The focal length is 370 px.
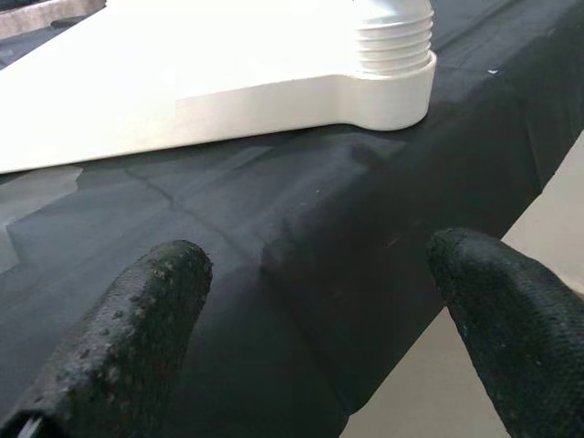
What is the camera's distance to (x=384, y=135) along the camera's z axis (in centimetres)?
22.5

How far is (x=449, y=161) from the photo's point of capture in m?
0.227

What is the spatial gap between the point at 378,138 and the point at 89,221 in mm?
174

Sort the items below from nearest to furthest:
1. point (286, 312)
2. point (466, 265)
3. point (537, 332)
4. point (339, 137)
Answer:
1. point (537, 332)
2. point (466, 265)
3. point (286, 312)
4. point (339, 137)

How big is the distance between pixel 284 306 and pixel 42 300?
4.23 inches

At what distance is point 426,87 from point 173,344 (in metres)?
0.199

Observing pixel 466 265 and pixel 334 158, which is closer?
pixel 466 265

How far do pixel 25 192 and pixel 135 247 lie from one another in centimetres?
12.6

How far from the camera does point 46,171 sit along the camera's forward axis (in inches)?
10.62

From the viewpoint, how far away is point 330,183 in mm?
199

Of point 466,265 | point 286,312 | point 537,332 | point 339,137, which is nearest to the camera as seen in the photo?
point 537,332

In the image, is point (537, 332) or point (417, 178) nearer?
point (537, 332)

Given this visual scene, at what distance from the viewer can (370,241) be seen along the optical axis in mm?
198

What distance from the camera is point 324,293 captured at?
18.4 cm

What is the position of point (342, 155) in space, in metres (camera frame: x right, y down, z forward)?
(0.028, -0.036, 0.216)

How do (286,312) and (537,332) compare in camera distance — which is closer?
(537,332)

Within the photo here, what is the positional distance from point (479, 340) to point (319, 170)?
14.3 centimetres

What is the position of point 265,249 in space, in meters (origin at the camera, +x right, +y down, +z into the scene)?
(-0.014, 0.015, 0.177)

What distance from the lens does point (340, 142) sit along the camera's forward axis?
0.229 meters

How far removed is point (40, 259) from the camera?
187 millimetres

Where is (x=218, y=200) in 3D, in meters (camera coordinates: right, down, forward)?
(-0.042, -0.010, 0.204)

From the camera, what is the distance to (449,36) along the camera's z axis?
1.049ft

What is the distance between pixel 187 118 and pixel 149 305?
19.0 centimetres
